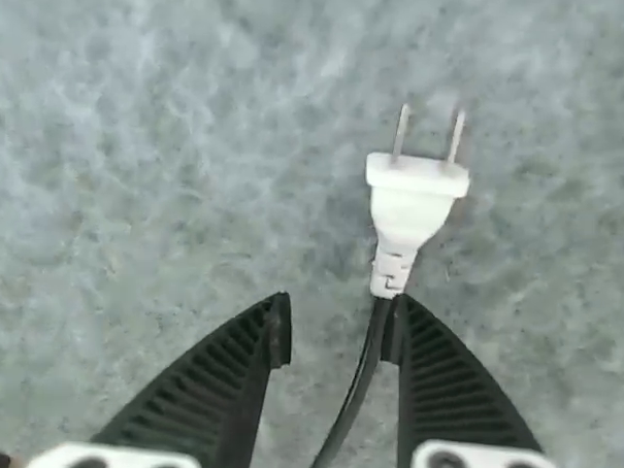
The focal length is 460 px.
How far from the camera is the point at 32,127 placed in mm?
117

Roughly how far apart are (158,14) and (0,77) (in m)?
0.04

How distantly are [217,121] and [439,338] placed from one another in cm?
7.5

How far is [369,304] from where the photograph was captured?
132mm

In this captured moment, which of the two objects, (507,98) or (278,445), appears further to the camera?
(278,445)

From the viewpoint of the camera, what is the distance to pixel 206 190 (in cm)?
12.1

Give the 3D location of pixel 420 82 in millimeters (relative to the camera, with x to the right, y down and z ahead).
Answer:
(26, -36, 110)

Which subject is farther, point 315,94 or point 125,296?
point 125,296

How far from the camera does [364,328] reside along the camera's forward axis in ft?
0.44

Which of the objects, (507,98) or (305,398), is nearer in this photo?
(507,98)

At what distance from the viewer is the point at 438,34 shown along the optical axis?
10.6 centimetres

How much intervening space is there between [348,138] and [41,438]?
13.7 centimetres

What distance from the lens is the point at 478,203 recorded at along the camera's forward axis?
121mm

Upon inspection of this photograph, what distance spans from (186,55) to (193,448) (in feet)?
0.28

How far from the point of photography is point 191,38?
0.355 feet

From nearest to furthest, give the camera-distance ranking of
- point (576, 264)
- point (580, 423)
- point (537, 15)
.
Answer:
point (537, 15) < point (576, 264) < point (580, 423)

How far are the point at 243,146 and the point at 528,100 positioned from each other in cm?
7.0

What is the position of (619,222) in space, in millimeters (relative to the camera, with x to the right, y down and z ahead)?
(82, -3, 122)

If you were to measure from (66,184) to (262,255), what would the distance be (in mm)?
53

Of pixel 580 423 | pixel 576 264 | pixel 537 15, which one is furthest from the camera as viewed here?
pixel 580 423

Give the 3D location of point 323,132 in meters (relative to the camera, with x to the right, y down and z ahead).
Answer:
(0.003, -0.025, 0.115)

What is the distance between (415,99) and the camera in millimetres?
112

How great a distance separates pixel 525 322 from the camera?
134mm
